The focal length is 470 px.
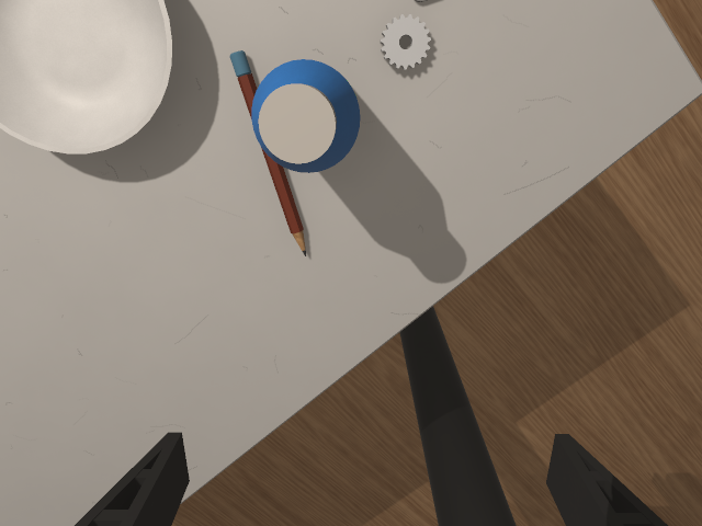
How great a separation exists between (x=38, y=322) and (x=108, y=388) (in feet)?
0.238

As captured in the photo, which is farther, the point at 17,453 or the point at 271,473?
the point at 271,473

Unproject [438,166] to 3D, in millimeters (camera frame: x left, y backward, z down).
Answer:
(-58, -313, -65)

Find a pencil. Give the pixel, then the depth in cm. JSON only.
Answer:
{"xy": [273, 168], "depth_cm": 30.4}

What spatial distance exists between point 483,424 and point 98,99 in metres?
1.190

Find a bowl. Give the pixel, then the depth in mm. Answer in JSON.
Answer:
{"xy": [81, 70], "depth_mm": 288}

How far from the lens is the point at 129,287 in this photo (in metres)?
0.344

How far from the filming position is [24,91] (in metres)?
0.286

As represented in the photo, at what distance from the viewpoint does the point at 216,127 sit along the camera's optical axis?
30.4cm

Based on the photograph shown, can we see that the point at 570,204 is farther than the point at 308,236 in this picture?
Yes

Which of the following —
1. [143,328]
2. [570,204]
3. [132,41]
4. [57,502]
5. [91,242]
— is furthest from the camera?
[570,204]

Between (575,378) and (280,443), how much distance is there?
784 mm

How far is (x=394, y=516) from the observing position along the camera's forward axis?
134.6 cm

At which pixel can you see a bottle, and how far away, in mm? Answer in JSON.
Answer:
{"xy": [305, 115], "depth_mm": 180}

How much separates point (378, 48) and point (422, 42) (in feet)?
0.089

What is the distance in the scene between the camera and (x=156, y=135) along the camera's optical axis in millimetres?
306

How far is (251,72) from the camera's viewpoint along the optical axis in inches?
11.51

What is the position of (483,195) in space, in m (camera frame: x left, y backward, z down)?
(-0.091, -0.320, -0.046)

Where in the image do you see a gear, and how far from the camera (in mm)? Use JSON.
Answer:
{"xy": [415, 36], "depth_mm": 278}

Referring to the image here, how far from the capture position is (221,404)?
0.381 meters

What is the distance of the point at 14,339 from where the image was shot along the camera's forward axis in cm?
35.9
